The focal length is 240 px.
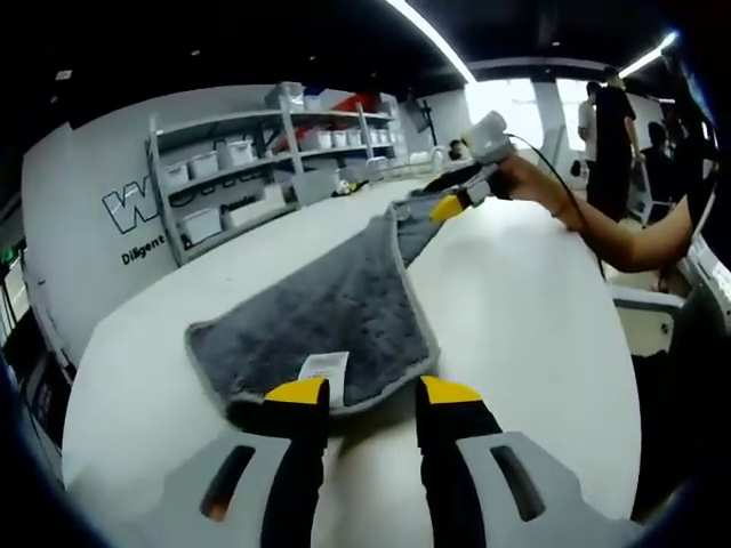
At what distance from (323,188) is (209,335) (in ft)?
8.125

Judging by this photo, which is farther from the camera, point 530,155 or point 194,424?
point 530,155

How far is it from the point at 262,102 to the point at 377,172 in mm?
2621

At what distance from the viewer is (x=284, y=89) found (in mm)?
2129

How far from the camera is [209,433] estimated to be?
12.2cm

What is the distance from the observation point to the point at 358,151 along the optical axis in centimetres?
383.4

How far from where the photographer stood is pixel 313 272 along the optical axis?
0.353 metres

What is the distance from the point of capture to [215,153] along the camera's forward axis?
1745mm

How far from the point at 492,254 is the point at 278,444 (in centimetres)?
30.6

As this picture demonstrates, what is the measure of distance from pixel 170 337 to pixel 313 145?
10.191 feet

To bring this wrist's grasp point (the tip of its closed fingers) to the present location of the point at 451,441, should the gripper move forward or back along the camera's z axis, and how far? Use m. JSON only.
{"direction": "back", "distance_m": 0.060}

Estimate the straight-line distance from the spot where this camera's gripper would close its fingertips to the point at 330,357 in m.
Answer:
0.057

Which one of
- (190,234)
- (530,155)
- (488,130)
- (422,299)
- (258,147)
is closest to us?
(422,299)

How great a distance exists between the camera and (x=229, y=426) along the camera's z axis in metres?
0.129

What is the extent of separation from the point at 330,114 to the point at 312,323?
11.441ft

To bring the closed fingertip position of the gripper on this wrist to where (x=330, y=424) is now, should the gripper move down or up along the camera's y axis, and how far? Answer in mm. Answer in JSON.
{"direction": "down", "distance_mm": 44}

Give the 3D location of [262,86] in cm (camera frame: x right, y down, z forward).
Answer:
(-152.5, -263.5, 239.1)

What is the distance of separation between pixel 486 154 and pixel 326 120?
11.895 feet

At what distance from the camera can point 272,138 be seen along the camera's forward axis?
2699mm

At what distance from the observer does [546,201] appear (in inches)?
11.83

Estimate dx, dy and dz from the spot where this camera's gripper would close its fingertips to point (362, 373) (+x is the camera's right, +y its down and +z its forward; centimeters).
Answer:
(-0.3, 1.9, 3.3)

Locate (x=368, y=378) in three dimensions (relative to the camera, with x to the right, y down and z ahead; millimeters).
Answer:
(-2, 70, 153)

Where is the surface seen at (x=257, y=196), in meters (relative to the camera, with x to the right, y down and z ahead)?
(-1.371, -0.930, 2.615)

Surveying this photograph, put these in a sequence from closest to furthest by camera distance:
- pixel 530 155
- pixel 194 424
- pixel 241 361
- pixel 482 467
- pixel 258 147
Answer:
pixel 482 467, pixel 194 424, pixel 241 361, pixel 258 147, pixel 530 155

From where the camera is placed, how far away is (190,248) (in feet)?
5.818

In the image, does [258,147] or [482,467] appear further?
[258,147]

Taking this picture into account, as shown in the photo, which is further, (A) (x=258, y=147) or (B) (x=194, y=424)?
(A) (x=258, y=147)
